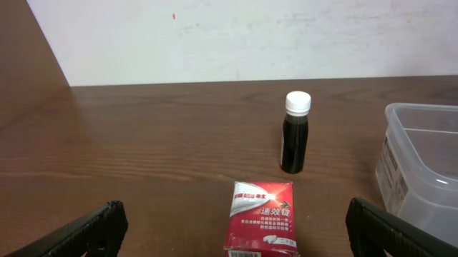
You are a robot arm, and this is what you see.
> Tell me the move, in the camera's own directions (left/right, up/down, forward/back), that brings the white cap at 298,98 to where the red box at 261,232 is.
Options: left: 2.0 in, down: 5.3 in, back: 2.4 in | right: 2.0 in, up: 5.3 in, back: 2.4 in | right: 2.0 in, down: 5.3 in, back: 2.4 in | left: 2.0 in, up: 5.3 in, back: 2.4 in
left: 2.0 in, down: 5.3 in, back: 2.4 in
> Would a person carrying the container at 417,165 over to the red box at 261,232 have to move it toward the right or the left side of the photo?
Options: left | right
left
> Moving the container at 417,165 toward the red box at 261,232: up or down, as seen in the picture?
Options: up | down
down
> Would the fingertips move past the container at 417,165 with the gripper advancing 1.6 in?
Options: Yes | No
No
